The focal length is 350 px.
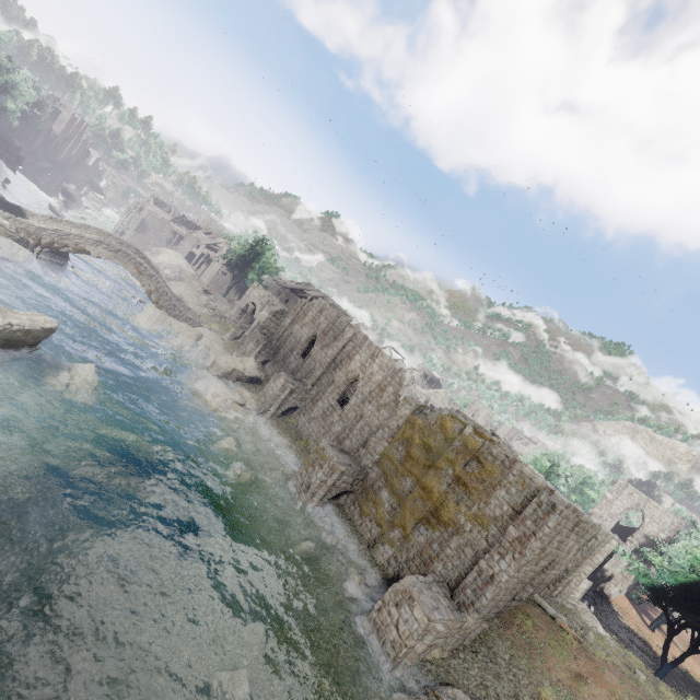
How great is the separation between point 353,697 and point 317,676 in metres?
1.50

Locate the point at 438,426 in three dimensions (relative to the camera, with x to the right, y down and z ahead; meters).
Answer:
(5.41, 4.67, 21.52)

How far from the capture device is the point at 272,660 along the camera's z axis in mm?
12477

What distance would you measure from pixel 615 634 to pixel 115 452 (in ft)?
124

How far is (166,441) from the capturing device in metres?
20.2

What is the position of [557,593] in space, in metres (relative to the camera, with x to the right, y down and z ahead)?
(14.84, 17.43, 25.06)

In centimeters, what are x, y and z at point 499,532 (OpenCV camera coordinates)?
(730, 890, 1711)

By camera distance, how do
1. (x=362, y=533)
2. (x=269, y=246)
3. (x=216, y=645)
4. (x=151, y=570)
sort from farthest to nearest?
1. (x=269, y=246)
2. (x=362, y=533)
3. (x=151, y=570)
4. (x=216, y=645)

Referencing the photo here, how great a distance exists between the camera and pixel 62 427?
1647 centimetres

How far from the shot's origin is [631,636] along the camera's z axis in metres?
29.4

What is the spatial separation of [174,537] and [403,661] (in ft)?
35.5

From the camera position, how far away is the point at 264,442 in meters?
25.8

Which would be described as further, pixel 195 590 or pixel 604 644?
pixel 604 644

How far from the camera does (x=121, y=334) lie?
29.0 m

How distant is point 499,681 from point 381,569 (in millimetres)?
6853

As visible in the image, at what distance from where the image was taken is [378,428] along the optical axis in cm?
2444

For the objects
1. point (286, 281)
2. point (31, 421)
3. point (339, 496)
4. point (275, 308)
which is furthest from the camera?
point (286, 281)

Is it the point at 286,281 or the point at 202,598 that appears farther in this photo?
the point at 286,281

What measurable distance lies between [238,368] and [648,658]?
39929 mm

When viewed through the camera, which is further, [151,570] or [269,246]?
[269,246]

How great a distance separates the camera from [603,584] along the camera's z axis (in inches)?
1374

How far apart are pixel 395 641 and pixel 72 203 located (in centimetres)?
7328

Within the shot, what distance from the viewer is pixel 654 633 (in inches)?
1284
